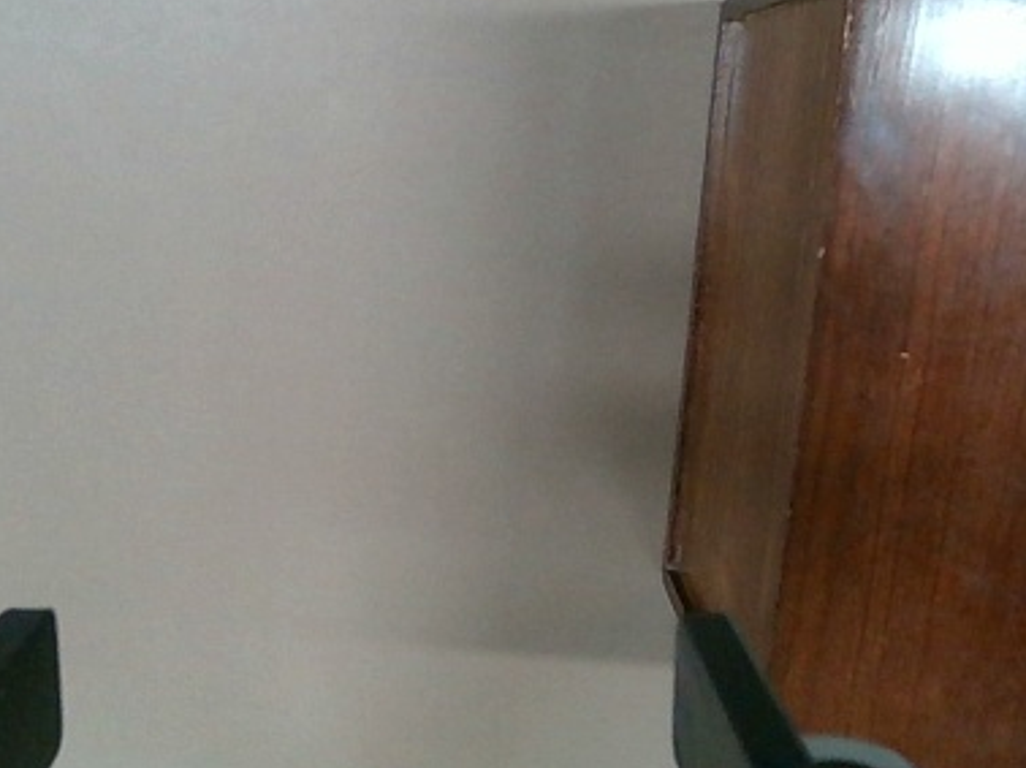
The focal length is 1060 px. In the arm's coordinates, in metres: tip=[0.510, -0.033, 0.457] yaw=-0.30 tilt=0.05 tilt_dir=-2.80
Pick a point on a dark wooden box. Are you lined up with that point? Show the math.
Dark wooden box: at (981, 497)
Going straight down, the gripper lands at: (447, 284)
Gap right in the picture ≈ 0.216 m
Gap up in the picture ≈ -0.061 m
Picture right, in the arm's axes = (cos(yaw), sin(yaw)) = (cos(-0.30), sin(-0.30)) = (0.955, -0.296)
Picture up, in the arm's axes = (-sin(yaw), cos(yaw)) = (0.296, 0.955)
Move = gap right * picture right + gap up * picture up = 0.216 * (0.955, -0.296) + (-0.061) * (0.296, 0.955) = (0.188, -0.122) m
Goal = tip + move = (0.510, -0.033) + (0.188, -0.122) = (0.698, -0.155) m
Distance to move = sqrt(0.188^2 + (-0.122)^2) = 0.224 m
Lined up (within 0.02 m)? 0.224 >= 0.02, so no
